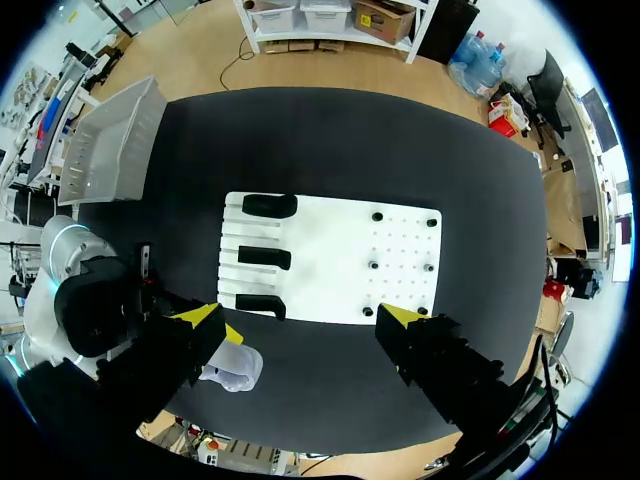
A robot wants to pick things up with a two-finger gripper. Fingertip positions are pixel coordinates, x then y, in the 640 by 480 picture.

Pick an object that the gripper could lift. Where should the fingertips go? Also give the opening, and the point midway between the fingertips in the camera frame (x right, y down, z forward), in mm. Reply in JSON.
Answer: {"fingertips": [[263, 317], [264, 285]], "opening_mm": 42, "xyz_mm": [-54, 85, 249]}

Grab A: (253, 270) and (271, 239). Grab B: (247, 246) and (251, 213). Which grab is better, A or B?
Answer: A

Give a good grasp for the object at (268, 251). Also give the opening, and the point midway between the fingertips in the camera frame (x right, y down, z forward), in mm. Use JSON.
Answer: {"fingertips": [[265, 273], [269, 238]], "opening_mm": 42, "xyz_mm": [-49, 28, 252]}

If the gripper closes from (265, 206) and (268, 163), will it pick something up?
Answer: No

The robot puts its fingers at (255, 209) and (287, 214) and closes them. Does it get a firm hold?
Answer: No

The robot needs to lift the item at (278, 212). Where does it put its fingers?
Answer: [[269, 227], [274, 189]]

